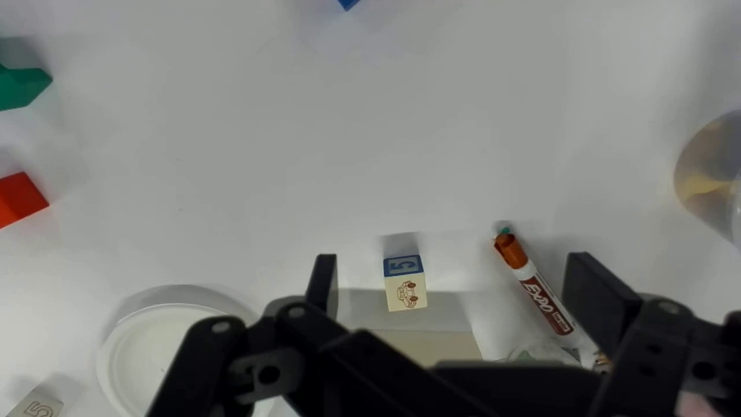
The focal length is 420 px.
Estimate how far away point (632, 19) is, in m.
0.279
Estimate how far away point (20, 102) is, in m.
0.286
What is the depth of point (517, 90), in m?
0.294
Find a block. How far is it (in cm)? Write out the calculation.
Pixel: (405, 284)
Edges: (401, 256), (408, 309)
Apparent span = √((408 - 401)² + (309 - 256)²) = 53 px
Real span ≈ 4.1 cm
Distance from the camera = focal length · real span / apparent span = 420 · 4.1 / 53 = 32.5 cm
